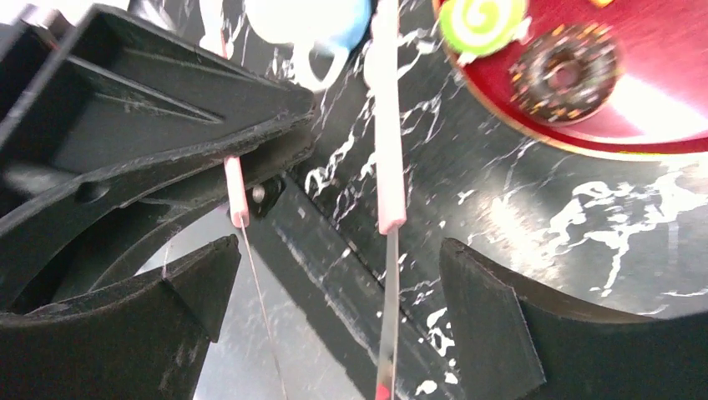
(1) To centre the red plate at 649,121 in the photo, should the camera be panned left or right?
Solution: right
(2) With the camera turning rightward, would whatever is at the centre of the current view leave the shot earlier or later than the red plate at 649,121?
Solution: earlier
